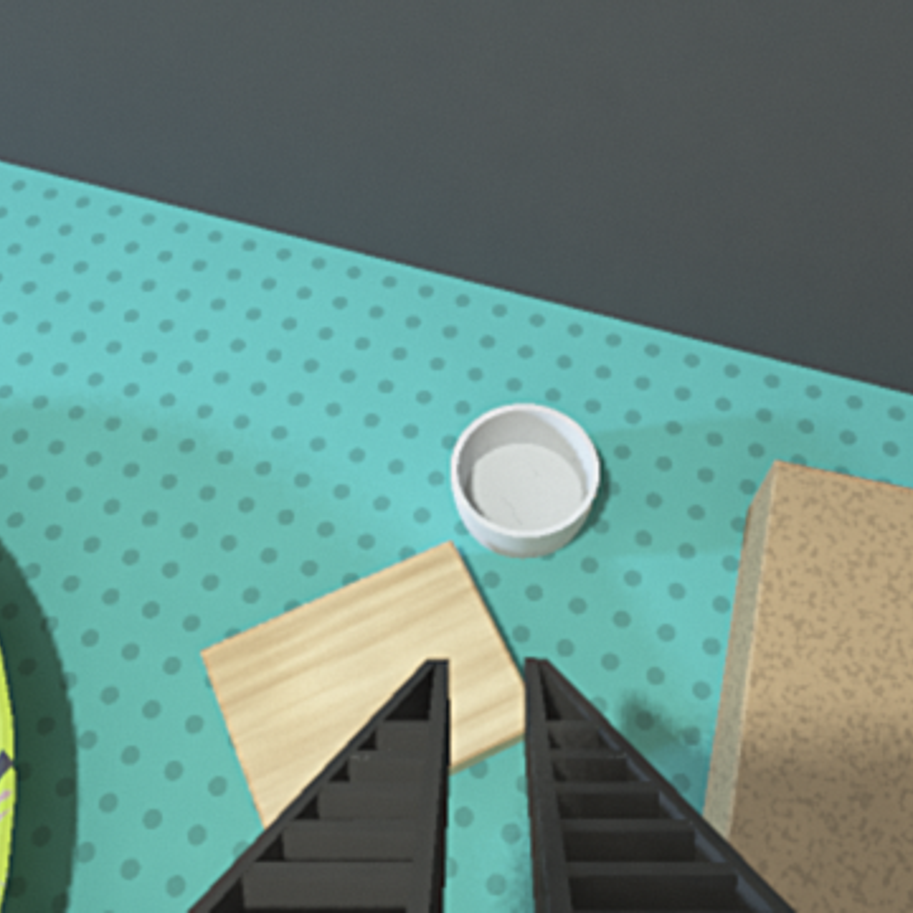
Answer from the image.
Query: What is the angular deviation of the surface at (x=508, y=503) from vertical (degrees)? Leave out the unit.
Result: 90
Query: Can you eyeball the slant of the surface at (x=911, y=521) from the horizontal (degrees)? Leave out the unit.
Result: 0
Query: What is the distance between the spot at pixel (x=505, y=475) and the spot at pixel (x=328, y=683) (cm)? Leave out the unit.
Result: 8.1
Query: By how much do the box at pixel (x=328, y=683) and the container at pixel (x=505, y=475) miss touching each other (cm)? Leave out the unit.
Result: 0.7
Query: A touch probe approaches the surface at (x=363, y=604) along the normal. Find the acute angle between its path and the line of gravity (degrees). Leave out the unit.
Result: 0
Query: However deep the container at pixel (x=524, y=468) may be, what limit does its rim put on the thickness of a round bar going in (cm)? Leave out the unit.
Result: 3.8
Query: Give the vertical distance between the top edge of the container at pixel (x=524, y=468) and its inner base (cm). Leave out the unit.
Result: 1.9
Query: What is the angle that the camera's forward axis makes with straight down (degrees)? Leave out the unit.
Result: 27
